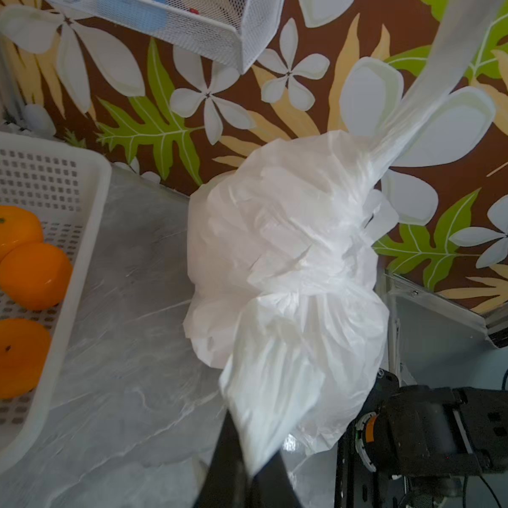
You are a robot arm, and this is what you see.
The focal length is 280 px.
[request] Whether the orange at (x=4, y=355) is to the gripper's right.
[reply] No.
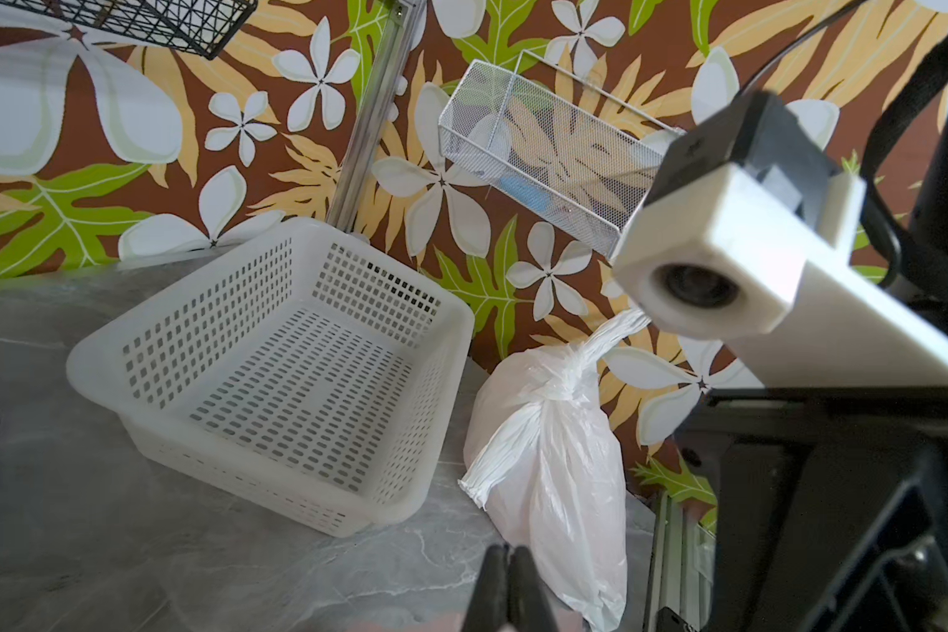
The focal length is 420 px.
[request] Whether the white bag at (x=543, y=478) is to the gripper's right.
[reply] Yes.
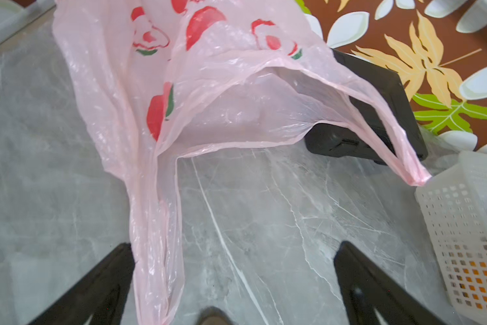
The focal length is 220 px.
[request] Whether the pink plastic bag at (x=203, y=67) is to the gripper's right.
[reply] No.
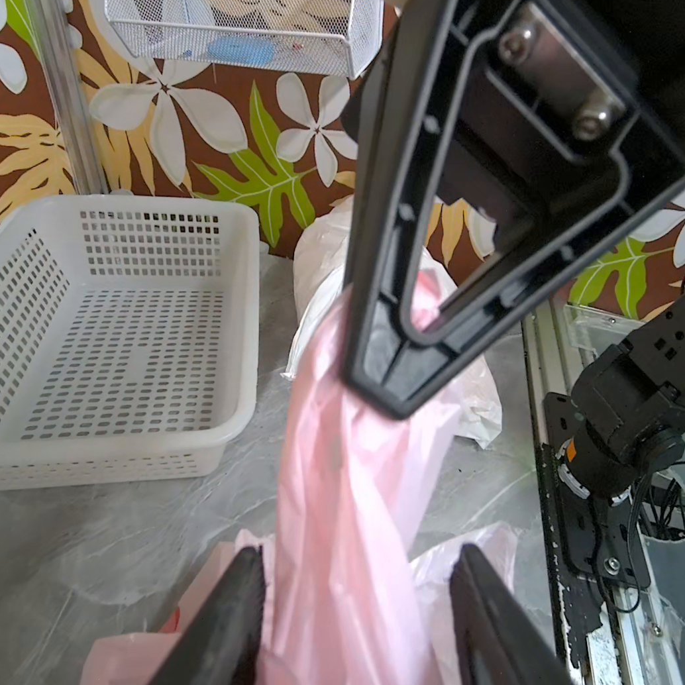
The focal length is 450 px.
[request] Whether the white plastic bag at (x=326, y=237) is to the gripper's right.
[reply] No.
